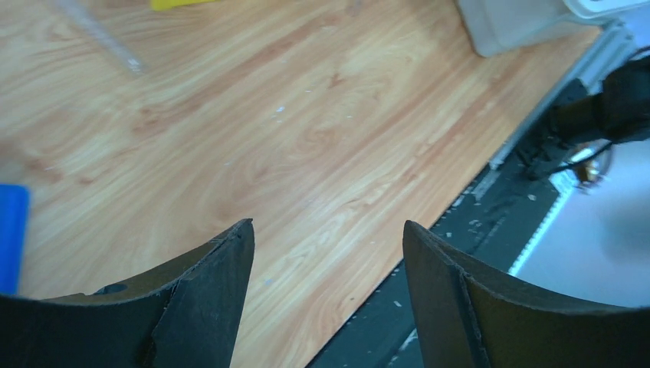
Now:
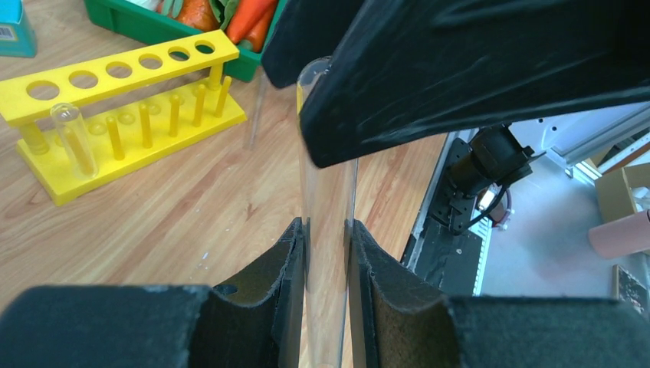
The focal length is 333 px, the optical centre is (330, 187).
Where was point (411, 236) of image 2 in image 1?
[488, 165]
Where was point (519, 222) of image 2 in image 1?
[607, 192]
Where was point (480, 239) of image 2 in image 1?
[557, 194]
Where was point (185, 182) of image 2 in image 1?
[277, 28]
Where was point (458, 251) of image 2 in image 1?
[531, 197]
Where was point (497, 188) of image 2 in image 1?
[601, 148]
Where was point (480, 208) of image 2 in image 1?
[569, 162]
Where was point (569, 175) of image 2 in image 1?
out of view
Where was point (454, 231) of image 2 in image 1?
[533, 175]
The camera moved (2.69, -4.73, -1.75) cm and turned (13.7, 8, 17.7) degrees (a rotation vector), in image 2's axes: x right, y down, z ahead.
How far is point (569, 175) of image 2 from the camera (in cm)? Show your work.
Match in image 1: out of view, so can't triangulate
Depth ≈ 73.7 cm
